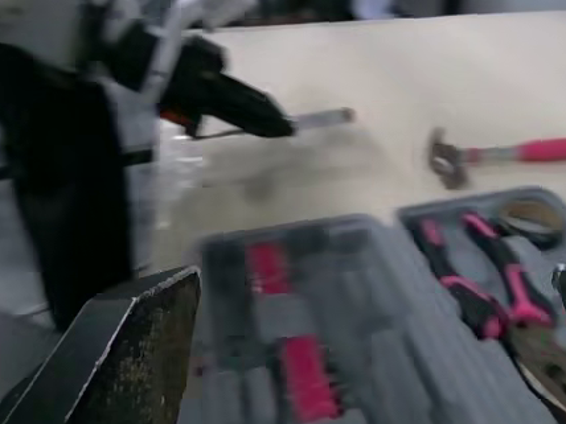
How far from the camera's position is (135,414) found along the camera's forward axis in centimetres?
6.9

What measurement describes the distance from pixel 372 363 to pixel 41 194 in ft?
2.047

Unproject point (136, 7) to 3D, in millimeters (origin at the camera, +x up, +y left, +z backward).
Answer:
(137, 97, -368)

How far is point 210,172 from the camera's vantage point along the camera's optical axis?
0.422 meters

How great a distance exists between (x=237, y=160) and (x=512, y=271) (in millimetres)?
240

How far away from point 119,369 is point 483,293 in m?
0.232

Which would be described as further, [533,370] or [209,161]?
[209,161]

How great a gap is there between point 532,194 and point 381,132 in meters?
0.154

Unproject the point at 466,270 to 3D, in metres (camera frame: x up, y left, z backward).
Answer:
(-0.032, -0.103, -0.280)

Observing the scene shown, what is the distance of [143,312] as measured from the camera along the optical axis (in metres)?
0.074

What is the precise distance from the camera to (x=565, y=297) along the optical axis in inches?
3.61

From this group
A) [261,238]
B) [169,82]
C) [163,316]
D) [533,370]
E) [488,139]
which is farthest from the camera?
[488,139]

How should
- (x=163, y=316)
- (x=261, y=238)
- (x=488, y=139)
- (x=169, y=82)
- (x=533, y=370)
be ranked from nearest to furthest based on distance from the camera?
(x=163, y=316) < (x=533, y=370) < (x=261, y=238) < (x=169, y=82) < (x=488, y=139)

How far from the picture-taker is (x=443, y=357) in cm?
23.4

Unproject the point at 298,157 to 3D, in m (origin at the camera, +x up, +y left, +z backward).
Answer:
(0.044, -0.014, -0.426)

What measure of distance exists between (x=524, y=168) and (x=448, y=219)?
116 mm

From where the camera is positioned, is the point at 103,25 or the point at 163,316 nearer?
the point at 163,316

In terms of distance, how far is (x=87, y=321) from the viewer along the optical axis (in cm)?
7.0

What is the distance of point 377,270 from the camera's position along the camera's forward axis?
0.293 meters

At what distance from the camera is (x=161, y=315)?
3.19 inches

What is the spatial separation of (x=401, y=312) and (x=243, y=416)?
0.096 meters

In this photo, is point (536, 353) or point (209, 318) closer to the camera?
point (536, 353)

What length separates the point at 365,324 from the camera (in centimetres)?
26.3
